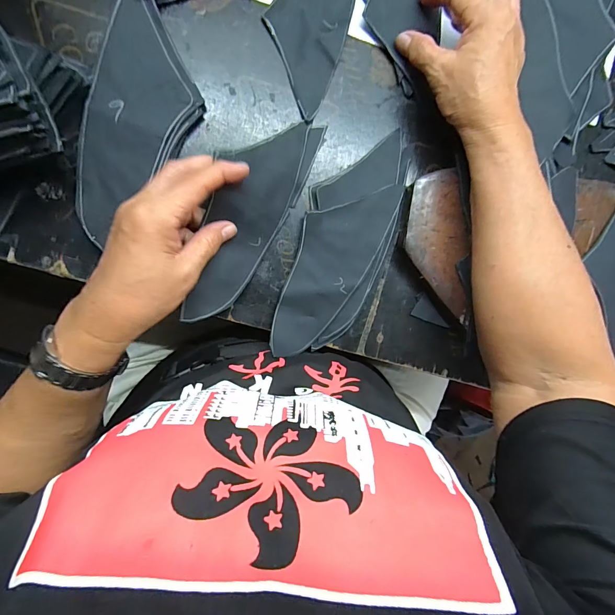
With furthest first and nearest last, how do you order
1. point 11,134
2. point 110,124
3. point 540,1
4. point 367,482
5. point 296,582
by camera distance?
point 540,1
point 110,124
point 11,134
point 367,482
point 296,582

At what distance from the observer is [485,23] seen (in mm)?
258

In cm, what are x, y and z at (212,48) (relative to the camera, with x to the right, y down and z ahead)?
(-8.1, -21.9, 29.4)

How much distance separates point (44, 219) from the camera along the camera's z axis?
0.28 metres

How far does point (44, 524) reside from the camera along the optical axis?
6.15 inches

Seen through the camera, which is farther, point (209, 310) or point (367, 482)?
point (209, 310)

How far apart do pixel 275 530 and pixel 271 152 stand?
0.27 metres

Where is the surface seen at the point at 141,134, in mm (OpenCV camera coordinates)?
(-134, -140, 282)

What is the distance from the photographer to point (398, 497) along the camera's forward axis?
18.0 cm

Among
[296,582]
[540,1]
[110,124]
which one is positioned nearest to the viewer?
[296,582]

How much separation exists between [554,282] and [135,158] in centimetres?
33.7

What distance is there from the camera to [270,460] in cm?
19.0

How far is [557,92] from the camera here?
321 mm

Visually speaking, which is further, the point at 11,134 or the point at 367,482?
the point at 11,134

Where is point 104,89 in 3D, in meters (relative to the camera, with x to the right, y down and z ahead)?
(-0.160, -0.171, 0.274)

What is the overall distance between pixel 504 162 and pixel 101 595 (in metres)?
0.35

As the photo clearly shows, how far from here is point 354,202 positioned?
1.040 ft

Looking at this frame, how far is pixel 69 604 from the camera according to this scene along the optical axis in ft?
0.43

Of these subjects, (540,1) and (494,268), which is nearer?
(494,268)

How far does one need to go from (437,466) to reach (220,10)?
385 mm

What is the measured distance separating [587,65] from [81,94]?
43.8 cm

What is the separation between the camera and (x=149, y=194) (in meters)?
0.24

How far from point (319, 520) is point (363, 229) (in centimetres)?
23.5
